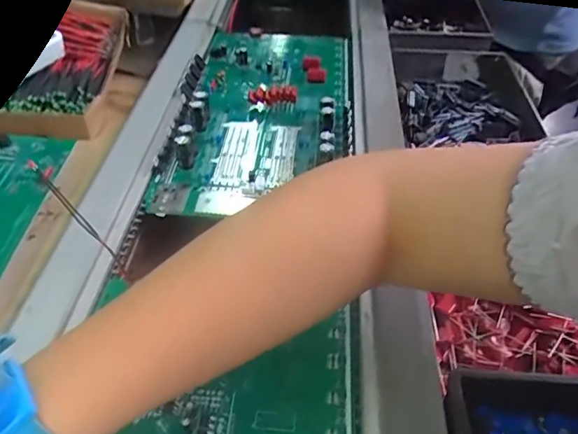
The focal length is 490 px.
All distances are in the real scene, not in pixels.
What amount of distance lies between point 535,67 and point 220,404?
59.2 cm

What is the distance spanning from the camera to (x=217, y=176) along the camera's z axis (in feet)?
1.47

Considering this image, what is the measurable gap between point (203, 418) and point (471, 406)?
0.18m

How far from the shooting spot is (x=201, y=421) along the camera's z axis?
0.29 m

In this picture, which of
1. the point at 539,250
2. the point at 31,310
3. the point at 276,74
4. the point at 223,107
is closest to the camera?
the point at 539,250

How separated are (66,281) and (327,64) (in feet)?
1.30

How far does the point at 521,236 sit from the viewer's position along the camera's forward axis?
21.6 centimetres

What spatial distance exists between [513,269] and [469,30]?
0.41 metres

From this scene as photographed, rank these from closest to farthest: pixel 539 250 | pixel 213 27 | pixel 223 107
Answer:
pixel 539 250, pixel 223 107, pixel 213 27

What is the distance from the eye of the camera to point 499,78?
1.820 ft

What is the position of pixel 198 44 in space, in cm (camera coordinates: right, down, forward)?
(-11.0, -21.0, 59.4)

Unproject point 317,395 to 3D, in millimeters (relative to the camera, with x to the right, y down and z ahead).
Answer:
(18, 111, 305)

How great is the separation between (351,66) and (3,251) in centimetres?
41.5

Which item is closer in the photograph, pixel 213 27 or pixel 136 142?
pixel 136 142

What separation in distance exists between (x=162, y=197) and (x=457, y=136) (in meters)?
0.33

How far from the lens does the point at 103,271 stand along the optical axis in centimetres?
35.5

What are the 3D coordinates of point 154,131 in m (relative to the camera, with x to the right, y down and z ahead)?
(-0.130, -0.083, 0.475)

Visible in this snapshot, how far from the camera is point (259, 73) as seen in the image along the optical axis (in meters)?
0.58

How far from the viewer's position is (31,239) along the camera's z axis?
410mm

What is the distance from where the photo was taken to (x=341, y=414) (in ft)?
0.97

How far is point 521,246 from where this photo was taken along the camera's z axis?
21.7 centimetres

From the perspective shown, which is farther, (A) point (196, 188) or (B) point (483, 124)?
(B) point (483, 124)

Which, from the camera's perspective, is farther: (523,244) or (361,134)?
(361,134)
